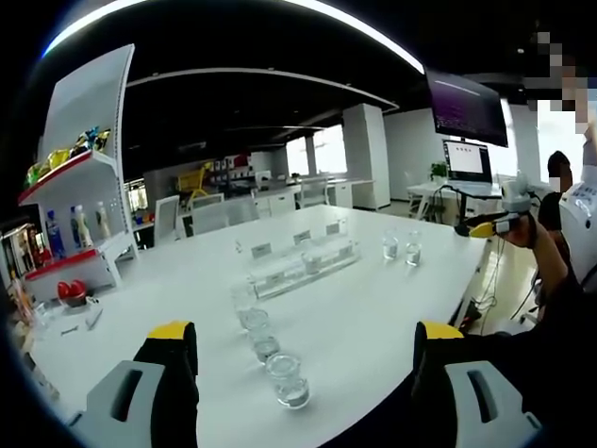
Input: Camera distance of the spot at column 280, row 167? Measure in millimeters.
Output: 5990 millimeters
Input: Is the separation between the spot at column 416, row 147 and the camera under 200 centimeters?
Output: no
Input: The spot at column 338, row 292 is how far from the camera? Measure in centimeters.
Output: 43.8 centimeters
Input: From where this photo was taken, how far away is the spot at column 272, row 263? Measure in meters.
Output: 0.496 meters
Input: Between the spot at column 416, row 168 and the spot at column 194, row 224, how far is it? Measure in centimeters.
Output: 513.9 centimeters
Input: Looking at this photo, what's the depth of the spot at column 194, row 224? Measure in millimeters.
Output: 1155 millimeters
